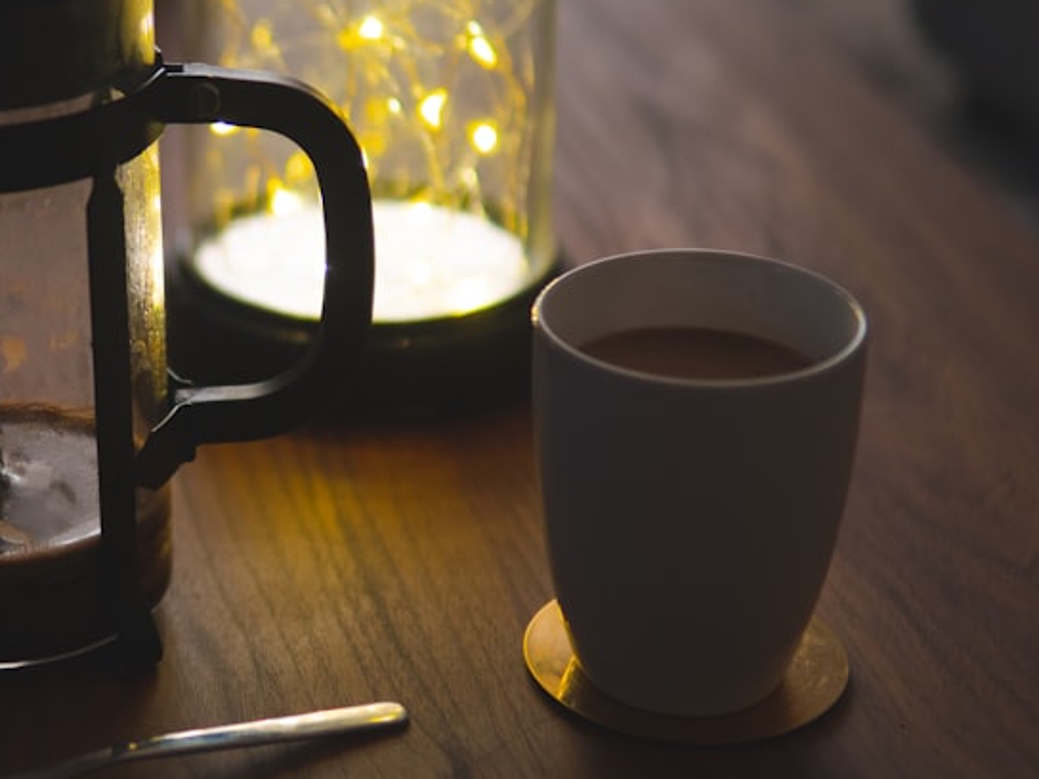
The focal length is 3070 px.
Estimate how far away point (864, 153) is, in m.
1.138
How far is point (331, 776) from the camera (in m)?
0.774
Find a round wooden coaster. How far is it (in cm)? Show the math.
Location: (698, 732)
Edge pixels: (530, 671), (839, 697)
Size in pixels = √((839 − 530)² + (697 − 671)²) = 310 px
Actual size ≈ 8.0 cm
Distance from the camera = focal length × actual size / size in pixels = 3070 × 8.0 / 310 = 79.2 cm
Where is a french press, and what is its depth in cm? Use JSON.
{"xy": [4, 258], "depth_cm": 78.5}
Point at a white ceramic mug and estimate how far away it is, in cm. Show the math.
Location: (692, 468)
Edge pixels: (680, 713), (703, 251)
Size in pixels = √((703 − 680)² + (713 − 251)²) = 463 px
Actual size ≈ 11.4 cm
Distance from the camera = focal length × actual size / size in pixels = 3070 × 11.4 / 463 = 75.6 cm
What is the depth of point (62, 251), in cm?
78.1
